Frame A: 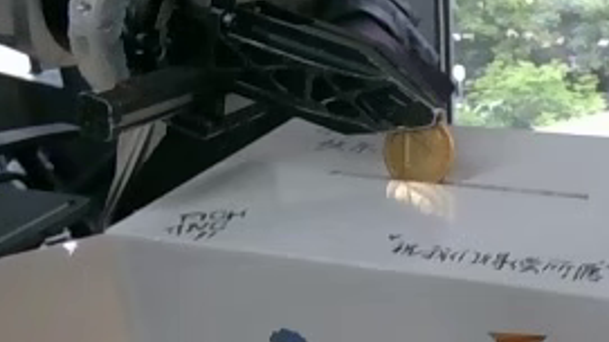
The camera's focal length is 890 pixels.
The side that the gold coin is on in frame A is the right.
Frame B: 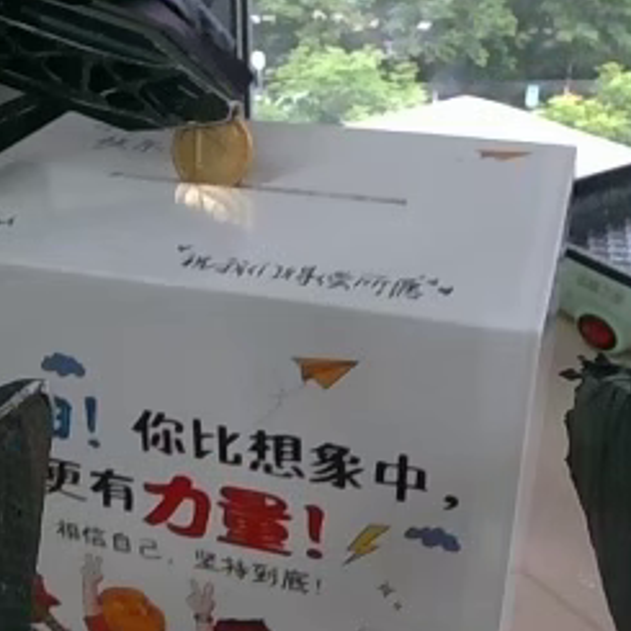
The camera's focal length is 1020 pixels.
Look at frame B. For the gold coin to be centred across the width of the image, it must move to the right.
